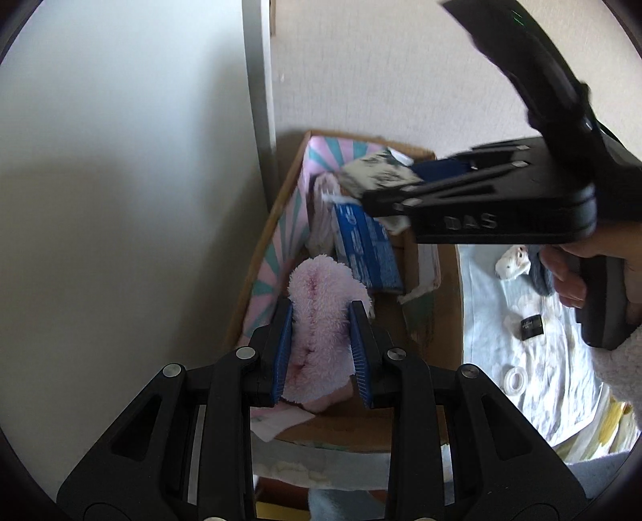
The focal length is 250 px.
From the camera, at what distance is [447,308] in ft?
0.67

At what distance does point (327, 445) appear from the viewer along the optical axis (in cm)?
17.5

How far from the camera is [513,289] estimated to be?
326mm

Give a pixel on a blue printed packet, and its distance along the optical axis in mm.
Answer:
(367, 250), 294 mm

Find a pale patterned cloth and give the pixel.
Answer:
(550,384)

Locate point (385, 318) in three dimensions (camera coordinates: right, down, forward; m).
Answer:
(0.082, 0.071, 0.295)

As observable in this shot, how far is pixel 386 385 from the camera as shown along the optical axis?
0.233 ft

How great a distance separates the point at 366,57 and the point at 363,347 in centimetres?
29.0

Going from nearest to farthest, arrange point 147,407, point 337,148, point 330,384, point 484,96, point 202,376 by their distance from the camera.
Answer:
1. point 147,407
2. point 202,376
3. point 330,384
4. point 484,96
5. point 337,148

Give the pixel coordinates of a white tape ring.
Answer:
(515,377)

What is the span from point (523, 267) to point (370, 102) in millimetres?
334

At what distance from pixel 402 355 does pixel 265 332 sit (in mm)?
53

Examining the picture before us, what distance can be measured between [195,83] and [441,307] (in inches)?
11.22

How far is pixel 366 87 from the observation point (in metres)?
0.24

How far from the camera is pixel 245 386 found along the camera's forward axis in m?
0.07

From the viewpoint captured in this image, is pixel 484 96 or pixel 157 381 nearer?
pixel 157 381

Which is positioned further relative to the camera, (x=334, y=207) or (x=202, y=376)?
(x=334, y=207)

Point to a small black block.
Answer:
(531, 327)

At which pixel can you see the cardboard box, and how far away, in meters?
(425, 316), 0.235 meters

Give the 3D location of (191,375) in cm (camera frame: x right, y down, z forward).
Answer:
(-4.5, 4.0, 7.2)

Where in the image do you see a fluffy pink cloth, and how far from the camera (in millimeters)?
(321,320), 110 millimeters

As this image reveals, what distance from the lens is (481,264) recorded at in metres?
0.35

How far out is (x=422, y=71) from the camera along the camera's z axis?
0.20 metres
